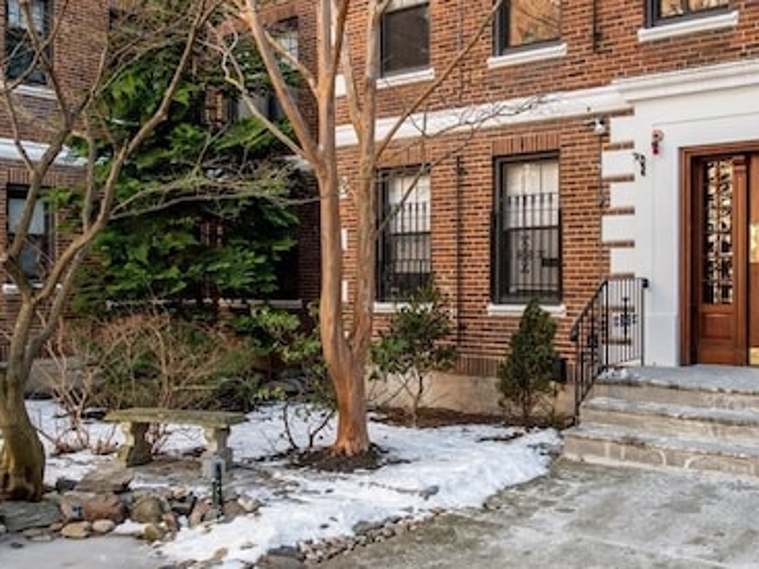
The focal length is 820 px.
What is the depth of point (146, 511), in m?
5.709
